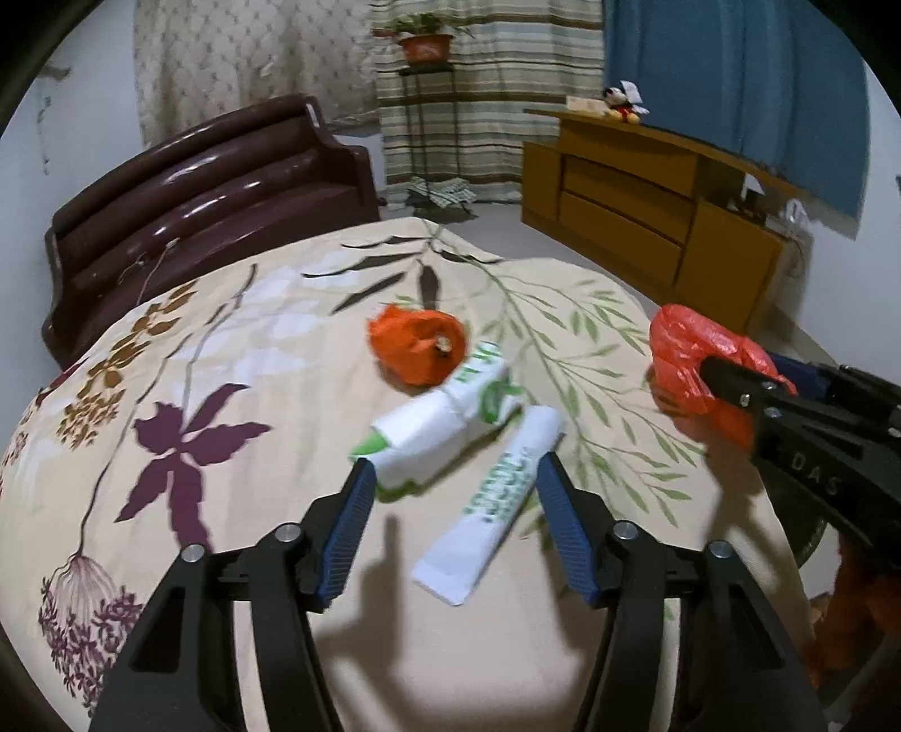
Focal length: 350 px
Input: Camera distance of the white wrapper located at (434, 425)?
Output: Approximately 14.1 centimetres.
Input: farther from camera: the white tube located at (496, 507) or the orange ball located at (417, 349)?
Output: The orange ball.
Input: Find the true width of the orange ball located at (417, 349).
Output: Approximately 5.2 centimetres.
